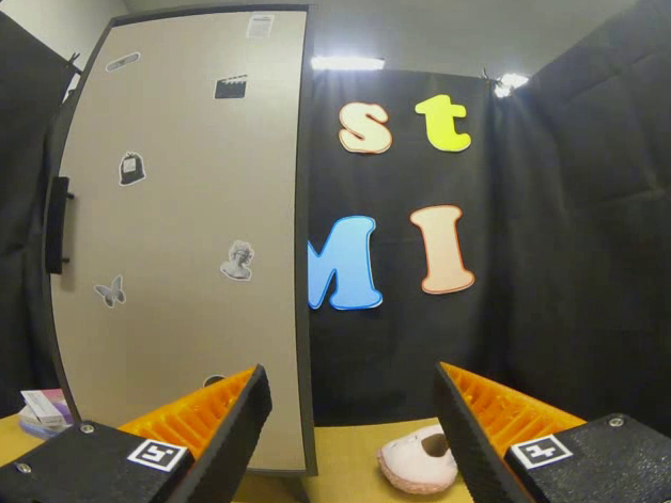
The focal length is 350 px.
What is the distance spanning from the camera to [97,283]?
0.379 m

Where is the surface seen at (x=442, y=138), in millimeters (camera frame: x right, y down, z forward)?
(396, -467, 1145)

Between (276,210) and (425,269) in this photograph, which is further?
(425,269)

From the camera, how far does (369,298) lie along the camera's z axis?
42.71 inches

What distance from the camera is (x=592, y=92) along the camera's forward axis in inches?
25.31

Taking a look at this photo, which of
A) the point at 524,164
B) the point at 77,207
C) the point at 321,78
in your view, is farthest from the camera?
the point at 321,78

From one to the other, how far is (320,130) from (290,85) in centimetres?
84.1

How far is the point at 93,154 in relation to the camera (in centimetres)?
38.1

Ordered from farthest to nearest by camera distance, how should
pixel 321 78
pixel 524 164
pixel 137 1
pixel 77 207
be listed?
1. pixel 137 1
2. pixel 321 78
3. pixel 524 164
4. pixel 77 207

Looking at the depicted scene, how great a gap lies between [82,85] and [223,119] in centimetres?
28.8

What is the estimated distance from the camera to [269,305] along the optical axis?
0.402 metres

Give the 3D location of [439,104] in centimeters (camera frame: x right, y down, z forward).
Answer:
(40.5, -64.3, 116.3)

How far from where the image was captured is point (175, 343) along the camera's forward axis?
1.279 feet

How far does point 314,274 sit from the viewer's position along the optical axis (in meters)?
1.086

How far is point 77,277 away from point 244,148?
0.313 meters

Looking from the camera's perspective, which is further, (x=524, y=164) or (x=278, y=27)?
(x=524, y=164)

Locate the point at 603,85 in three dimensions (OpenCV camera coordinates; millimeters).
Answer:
(727, -484, 600)

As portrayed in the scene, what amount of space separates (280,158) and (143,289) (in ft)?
0.857

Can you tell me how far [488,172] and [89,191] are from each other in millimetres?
1122

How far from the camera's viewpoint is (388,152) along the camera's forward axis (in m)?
1.179

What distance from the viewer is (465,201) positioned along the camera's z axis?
1.075 meters

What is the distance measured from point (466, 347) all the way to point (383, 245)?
47.1 centimetres

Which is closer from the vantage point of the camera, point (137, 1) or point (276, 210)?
point (276, 210)
